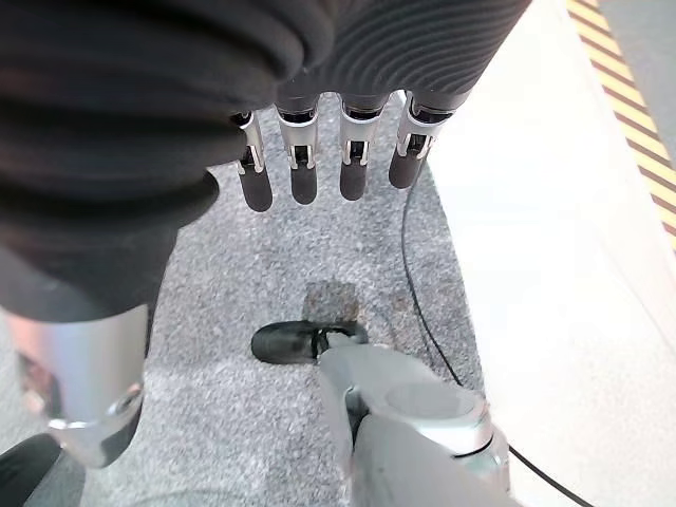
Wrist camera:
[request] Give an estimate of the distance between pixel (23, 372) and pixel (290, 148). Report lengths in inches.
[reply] roughly 4.7 in
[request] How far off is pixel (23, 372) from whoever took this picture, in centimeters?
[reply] roughly 5.3 cm
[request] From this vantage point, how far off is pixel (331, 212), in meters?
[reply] roughly 0.624 m
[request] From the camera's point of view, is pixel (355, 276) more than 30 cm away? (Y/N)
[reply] Y
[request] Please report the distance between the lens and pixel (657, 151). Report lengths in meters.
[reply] roughly 0.748 m
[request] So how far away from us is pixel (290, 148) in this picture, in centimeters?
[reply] roughly 14.5 cm
